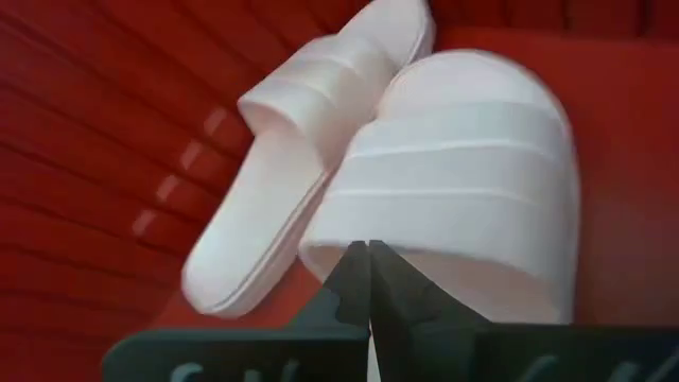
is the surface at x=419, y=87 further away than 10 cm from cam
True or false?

true

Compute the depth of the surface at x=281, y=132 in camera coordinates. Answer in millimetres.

About 268 mm from the camera.

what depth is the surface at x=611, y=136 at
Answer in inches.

Maybe 6 in.

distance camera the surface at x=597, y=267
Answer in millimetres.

About 139 mm.

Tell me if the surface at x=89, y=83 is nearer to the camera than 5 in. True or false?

false

